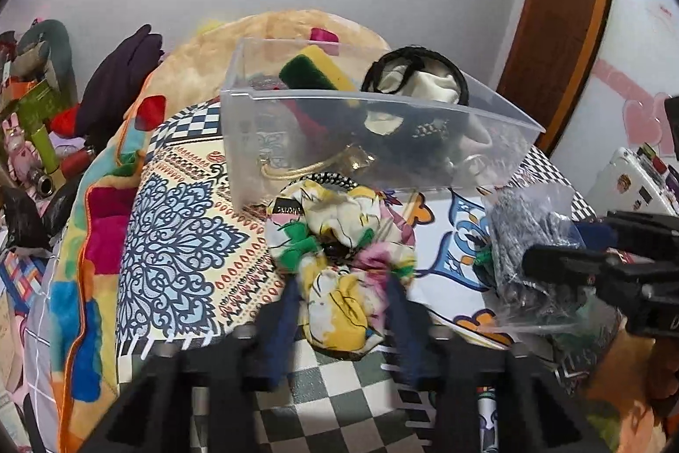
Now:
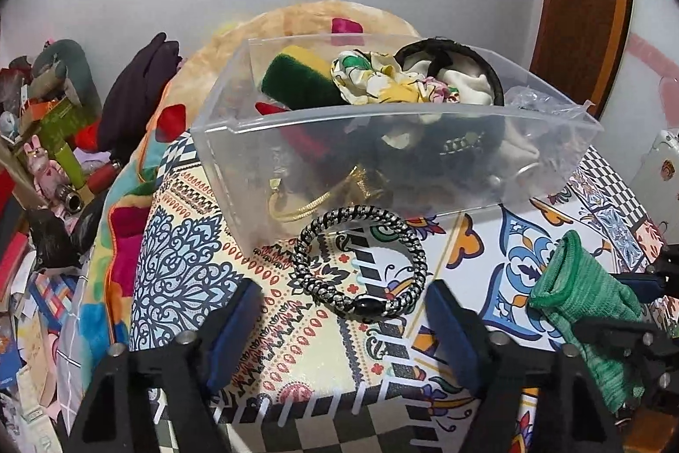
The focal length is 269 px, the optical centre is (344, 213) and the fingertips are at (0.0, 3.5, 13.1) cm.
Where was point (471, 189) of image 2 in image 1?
[423, 176]
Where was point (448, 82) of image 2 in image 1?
[420, 82]
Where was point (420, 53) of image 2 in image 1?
[398, 59]
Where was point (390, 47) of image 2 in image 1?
[370, 56]
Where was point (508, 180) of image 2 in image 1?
[459, 168]
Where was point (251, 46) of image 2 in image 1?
[248, 44]
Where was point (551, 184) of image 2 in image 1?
[498, 178]
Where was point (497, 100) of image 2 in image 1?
[462, 96]
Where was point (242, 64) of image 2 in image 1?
[242, 56]
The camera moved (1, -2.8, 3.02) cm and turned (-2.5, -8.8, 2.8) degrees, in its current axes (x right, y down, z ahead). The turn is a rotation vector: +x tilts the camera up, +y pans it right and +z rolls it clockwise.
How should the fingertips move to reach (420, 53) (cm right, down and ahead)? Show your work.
Match in image 1: (398, 59)
Lens distortion: too large to triangulate
Depth by eye ≈ 17.1 cm
Right of the camera ≈ 5.7 cm
Down from the camera ≈ -12.1 cm
From the fingertips = (right, down, depth) − fingertips = (5.7, -12.1, 17.1) − (0.0, 3.5, 13.1) = (5.7, -15.6, 4.0) cm
Would the fingertips close on that exact spot? no
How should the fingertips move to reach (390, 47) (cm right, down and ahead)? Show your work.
Match in image 1: (370, 56)
Lens distortion: too large to triangulate
Depth by eye ≈ 20.9 cm
Right of the camera ≈ 4.2 cm
Down from the camera ≈ -15.2 cm
From the fingertips = (right, down, depth) − fingertips = (4.2, -15.2, 20.9) − (0.0, 3.5, 13.1) = (4.2, -18.7, 7.8) cm
Would the fingertips close on that exact spot? no
